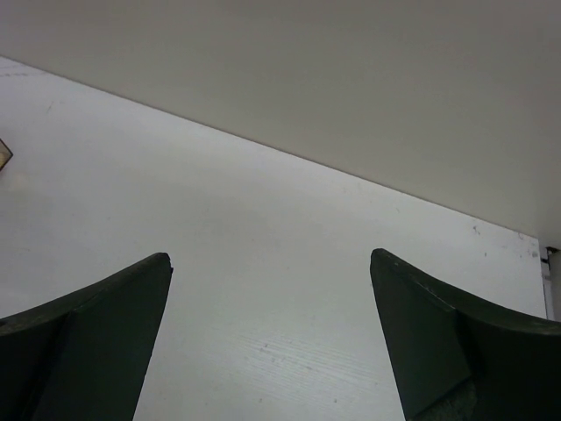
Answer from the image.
How much farther into the scene does pixel [335, 124] lie than pixel [438, 396]?
=> Looks like 39.4 cm.
How much farther into the scene does pixel [264, 316] lie than pixel [406, 377]?
=> Looks like 32.4 cm.
Find the depth of pixel [173, 233].
=> About 46.4 cm from the camera.
Quick one: depth of pixel [295, 212]?
=> Roughly 51.1 cm from the viewpoint.
